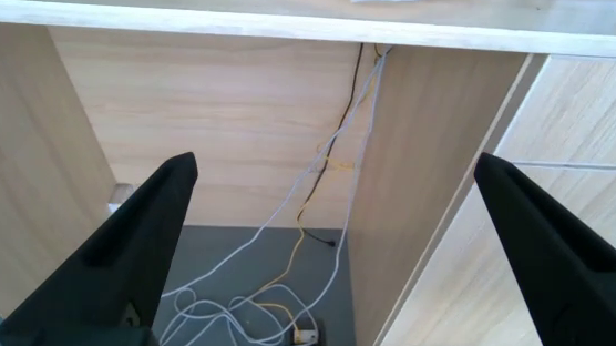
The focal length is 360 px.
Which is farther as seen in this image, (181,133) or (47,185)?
(181,133)

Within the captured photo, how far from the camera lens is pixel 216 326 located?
1086 mm

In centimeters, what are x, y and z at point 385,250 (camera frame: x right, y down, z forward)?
(17.2, 17.3, 80.8)

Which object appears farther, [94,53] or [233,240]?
[233,240]

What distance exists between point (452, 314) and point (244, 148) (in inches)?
26.79

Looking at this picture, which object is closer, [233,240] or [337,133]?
[337,133]

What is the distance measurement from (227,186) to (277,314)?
42.7 cm

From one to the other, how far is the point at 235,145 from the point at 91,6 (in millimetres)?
761

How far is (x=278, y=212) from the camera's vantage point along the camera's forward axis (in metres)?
1.248

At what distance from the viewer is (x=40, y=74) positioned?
80.2cm

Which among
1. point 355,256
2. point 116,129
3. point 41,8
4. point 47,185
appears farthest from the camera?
point 355,256

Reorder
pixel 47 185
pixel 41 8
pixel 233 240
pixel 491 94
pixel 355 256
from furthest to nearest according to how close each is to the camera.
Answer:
pixel 233 240 > pixel 355 256 > pixel 47 185 > pixel 491 94 > pixel 41 8

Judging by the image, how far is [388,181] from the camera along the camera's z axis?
31.32 inches

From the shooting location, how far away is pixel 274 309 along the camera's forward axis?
1120 mm

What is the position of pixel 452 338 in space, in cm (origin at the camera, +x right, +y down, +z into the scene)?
(32.4, 37.1, 80.2)

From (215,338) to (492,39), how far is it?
41.75 inches

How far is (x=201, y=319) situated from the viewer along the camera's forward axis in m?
1.094

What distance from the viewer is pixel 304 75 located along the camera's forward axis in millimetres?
887

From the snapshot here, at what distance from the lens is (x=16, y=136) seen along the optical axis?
0.745 meters

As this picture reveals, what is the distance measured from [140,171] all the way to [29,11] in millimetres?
895

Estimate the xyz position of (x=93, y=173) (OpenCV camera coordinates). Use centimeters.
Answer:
(-59.5, 0.2, 101.3)

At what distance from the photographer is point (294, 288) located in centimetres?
115.8

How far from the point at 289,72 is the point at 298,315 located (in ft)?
2.351
